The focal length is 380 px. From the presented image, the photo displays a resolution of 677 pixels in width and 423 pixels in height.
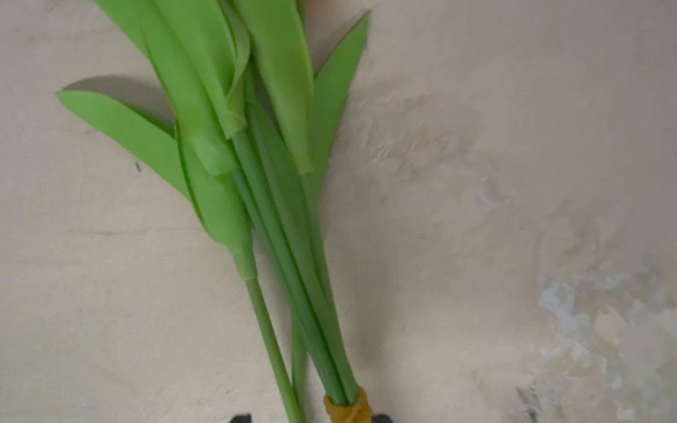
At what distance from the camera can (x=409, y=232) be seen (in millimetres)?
154

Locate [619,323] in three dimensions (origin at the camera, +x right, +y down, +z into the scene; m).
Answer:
(0.102, 0.039, 0.146)

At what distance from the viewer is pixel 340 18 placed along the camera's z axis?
167mm

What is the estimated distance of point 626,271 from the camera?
148 millimetres

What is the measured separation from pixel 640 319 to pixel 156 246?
191mm

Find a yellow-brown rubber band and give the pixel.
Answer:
(348, 416)

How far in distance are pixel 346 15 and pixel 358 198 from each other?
0.075 metres

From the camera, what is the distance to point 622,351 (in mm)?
144

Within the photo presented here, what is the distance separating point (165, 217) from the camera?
6.32 inches

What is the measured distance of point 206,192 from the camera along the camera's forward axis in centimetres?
14.1

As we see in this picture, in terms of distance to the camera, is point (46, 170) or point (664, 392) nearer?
point (664, 392)

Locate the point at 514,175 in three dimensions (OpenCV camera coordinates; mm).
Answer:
(69, -13, 156)

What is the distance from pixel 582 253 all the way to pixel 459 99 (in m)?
0.072

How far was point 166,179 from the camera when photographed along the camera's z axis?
0.153 m

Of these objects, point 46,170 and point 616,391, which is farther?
point 46,170

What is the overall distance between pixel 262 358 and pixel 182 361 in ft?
0.113

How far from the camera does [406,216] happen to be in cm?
15.5
